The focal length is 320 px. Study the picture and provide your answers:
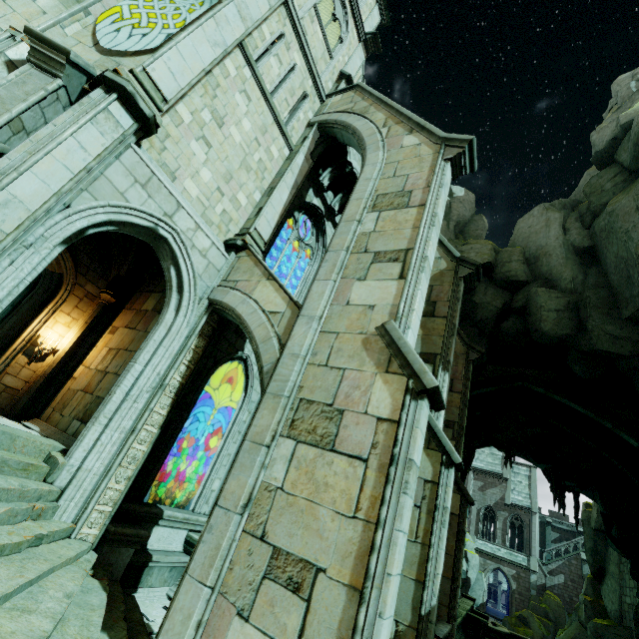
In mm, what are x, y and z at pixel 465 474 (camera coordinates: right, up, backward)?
(10744, -11404, -23469)

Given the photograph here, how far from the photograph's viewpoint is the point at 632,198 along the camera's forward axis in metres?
12.0

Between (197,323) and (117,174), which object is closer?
(117,174)

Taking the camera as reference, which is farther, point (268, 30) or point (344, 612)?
point (268, 30)

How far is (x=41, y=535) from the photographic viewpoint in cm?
493

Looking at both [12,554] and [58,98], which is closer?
[12,554]

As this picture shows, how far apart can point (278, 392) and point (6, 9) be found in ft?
46.2

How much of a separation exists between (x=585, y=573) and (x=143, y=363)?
54.5m

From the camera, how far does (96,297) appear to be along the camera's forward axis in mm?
11242

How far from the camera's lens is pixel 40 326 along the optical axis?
9914 mm

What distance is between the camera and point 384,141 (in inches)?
359

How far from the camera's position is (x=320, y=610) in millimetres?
3605

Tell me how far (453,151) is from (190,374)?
8.33m

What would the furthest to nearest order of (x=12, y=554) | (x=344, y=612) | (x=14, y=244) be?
(x=14, y=244)
(x=12, y=554)
(x=344, y=612)

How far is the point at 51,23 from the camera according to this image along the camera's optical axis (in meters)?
6.25

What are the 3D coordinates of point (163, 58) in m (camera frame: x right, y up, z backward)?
(-3.35, 5.59, -6.84)

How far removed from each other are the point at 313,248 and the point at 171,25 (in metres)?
7.91

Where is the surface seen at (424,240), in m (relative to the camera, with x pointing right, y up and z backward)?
(2.12, 1.60, -6.43)

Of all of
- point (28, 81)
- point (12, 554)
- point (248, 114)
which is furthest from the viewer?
point (248, 114)

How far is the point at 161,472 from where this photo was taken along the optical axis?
11102mm

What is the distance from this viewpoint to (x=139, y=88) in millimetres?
6262

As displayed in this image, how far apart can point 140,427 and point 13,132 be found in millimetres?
5740

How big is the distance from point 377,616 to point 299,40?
15.8 metres
